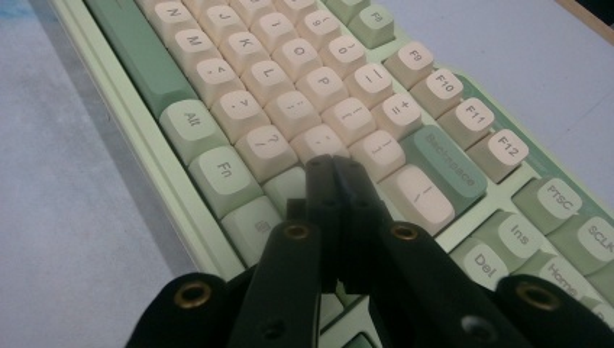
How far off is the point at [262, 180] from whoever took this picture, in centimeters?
Close to 11.0 cm.
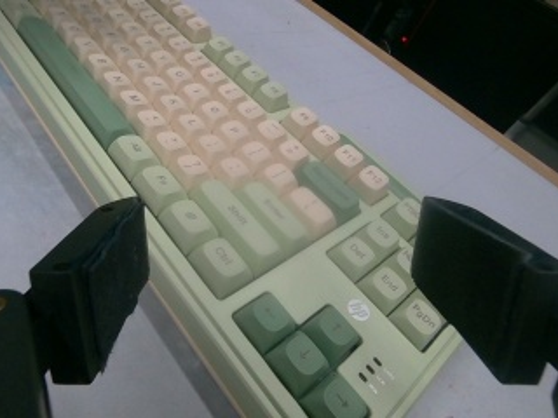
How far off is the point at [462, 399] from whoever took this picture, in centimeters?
Close to 18.3 cm.
